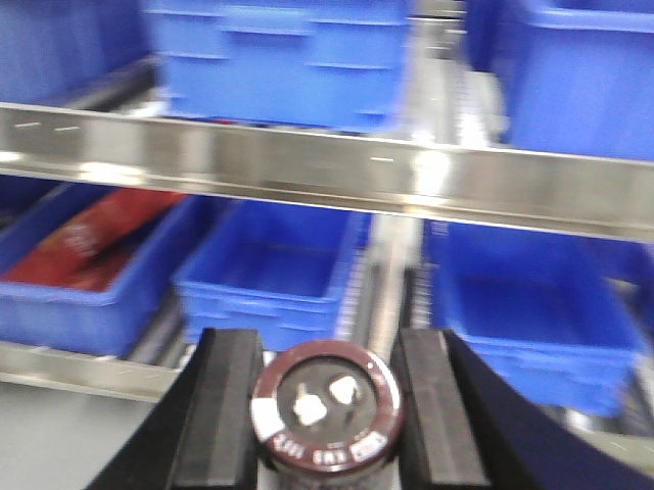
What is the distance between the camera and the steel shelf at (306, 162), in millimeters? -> 647 mm.
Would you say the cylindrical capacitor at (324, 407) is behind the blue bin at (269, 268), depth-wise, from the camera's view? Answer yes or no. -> No.
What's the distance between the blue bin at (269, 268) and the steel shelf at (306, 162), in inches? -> 29.3 in.
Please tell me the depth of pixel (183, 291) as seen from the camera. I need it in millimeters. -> 1043 mm.
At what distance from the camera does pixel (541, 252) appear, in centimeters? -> 126.6 cm.
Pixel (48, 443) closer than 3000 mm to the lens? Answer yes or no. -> Yes.
